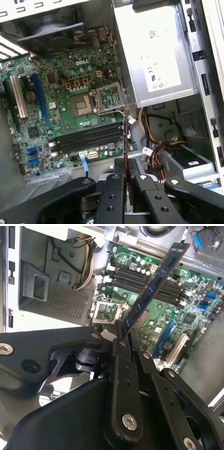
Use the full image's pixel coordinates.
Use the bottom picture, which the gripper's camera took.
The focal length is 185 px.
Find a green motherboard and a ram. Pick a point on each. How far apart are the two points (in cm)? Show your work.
Green motherboard: pixel (192, 305), depth ≈ 37.6 cm
Ram: pixel (154, 282), depth ≈ 14.1 cm
Offset across the image ≈ 12.8 cm
Depth offset = 37.6 − 14.1 = 23.5 cm
Total distance = √(offset across the image² + depth offset²) = √(12.8² + 23.5²) = 26.8 cm
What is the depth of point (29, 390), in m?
0.066
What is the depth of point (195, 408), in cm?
9.2
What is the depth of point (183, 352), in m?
0.431
